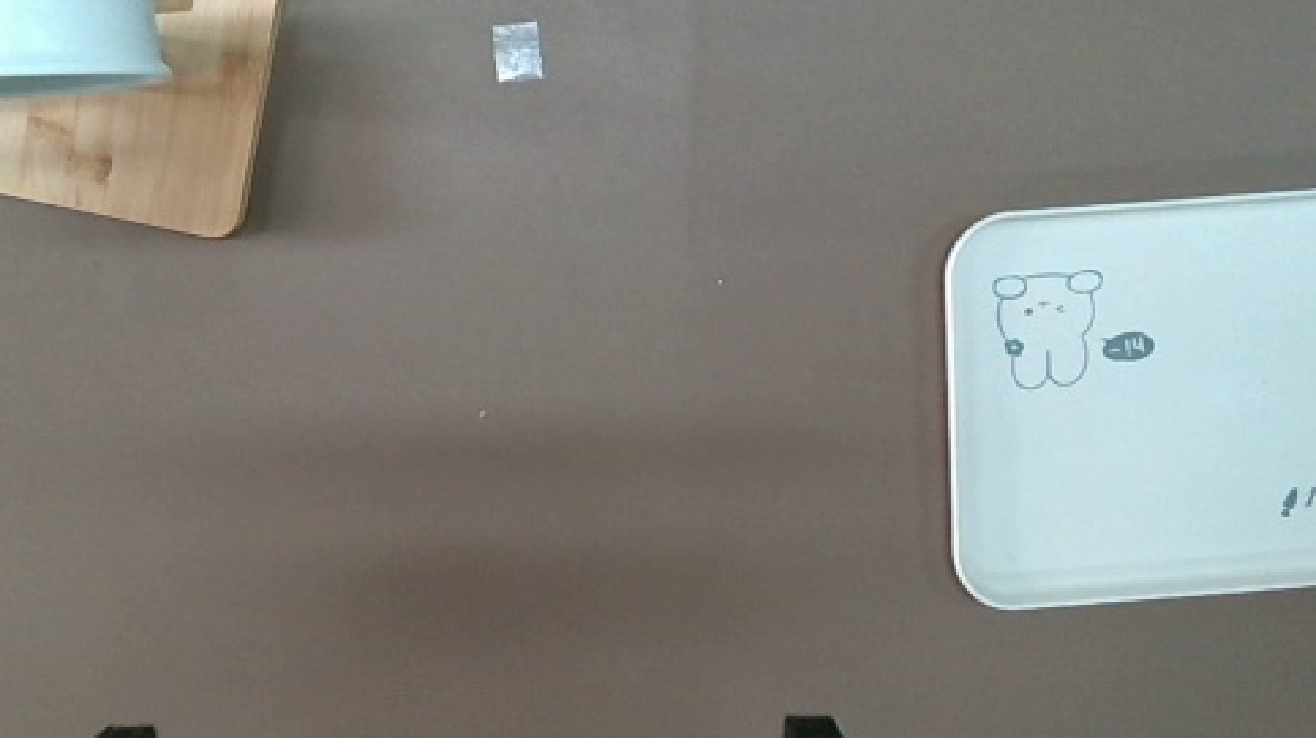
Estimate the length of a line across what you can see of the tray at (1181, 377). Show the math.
Actual span ≈ 21.9 cm
Opposite edges: (1168, 203), (1196, 592)
Apparent span = √((1196 − 1168)² + (592 − 203)²) = 390 px
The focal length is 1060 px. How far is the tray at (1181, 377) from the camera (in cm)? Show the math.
Distance = focal length × actual span / apparent span = 1060 × 21.9 / 390 = 59.5 cm
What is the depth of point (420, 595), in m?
0.59
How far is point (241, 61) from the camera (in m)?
0.55
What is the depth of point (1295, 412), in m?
0.58
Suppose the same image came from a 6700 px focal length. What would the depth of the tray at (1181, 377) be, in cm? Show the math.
Distance = focal length × actual span / apparent span = 6700 × 21.9 / 390 = 376.2 cm
